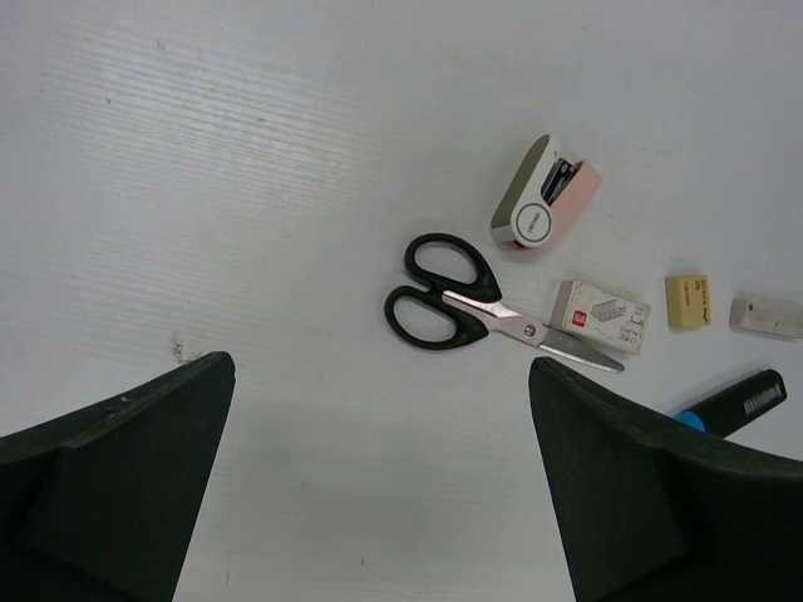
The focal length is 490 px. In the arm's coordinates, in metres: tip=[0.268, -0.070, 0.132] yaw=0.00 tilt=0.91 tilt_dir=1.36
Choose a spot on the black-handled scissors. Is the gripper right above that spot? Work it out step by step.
Black-handled scissors: pixel (471, 314)
Going straight down, the gripper lands at: (330, 340)
Error right in the image ≈ 0.078 m
Error up in the image ≈ 0.014 m
Image right, in the arm's axes = (cos(yaw), sin(yaw)) = (cos(0.00), sin(0.00)) = (1.000, 0.000)
Image up, in the arm's axes = (-sin(yaw), cos(yaw)) = (0.000, 1.000)
Move = error right * image right + error up * image up = 0.078 * (1.000, 0.000) + 0.014 * (0.000, 1.000) = (0.078, 0.014) m
Target = tip + move = (0.268, -0.070) + (0.078, 0.014) = (0.346, -0.056) m
Distance to move = sqrt(0.078^2 + 0.014^2) = 0.079 m
Lined up (within 0.02 m)? 0.079 >= 0.02, so no
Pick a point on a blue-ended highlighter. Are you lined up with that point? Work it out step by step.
Blue-ended highlighter: pixel (734, 401)
Going straight down, the gripper lands at: (330, 340)
Error right in the image ≈ 0.255 m
Error up in the image ≈ -0.042 m
Image right, in the arm's axes = (cos(yaw), sin(yaw)) = (cos(0.00), sin(0.00)) = (1.000, 0.000)
Image up, in the arm's axes = (-sin(yaw), cos(yaw)) = (0.000, 1.000)
Move = error right * image right + error up * image up = 0.255 * (1.000, 0.000) + (-0.042) * (0.000, 1.000) = (0.255, -0.042) m
Target = tip + move = (0.268, -0.070) + (0.255, -0.042) = (0.523, -0.112) m
Distance to move = sqrt(0.255^2 + (-0.042)^2) = 0.258 m
Lined up (within 0.02 m)? 0.258 >= 0.02, so no
